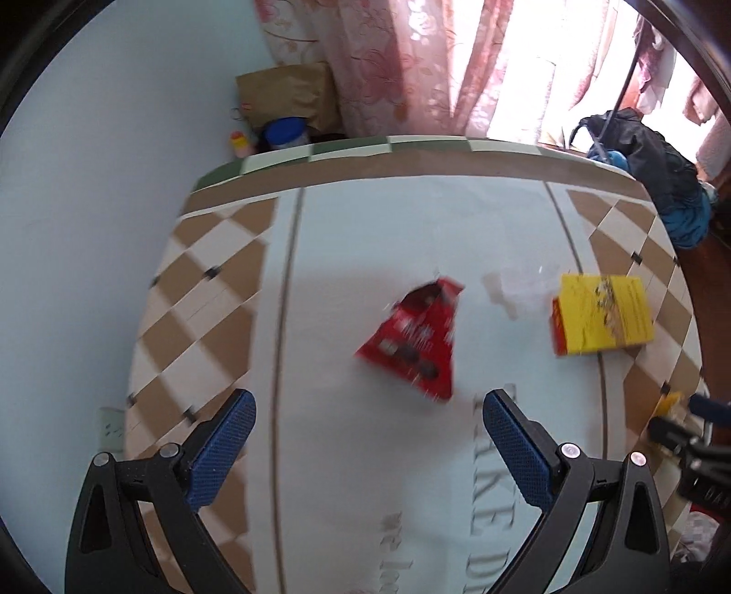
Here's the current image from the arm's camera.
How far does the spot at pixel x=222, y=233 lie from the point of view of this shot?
20.9 centimeters
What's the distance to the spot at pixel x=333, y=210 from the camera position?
20.0 centimeters
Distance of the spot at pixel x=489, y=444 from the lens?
13.0 centimeters
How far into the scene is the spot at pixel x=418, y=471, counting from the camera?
13.0 centimeters
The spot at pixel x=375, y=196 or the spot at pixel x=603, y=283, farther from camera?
the spot at pixel x=375, y=196
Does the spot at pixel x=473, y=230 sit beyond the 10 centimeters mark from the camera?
yes
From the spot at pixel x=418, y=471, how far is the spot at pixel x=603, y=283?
17.1 centimeters
